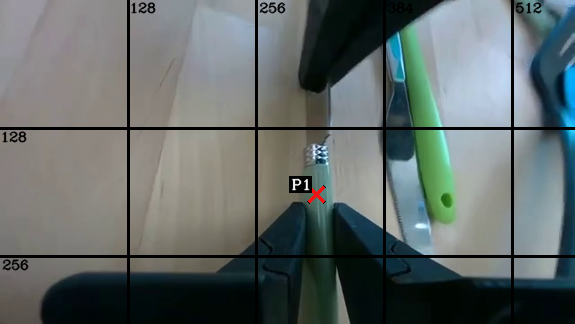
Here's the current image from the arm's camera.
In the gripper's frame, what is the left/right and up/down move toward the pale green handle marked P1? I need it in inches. left 0.0; up 0.5
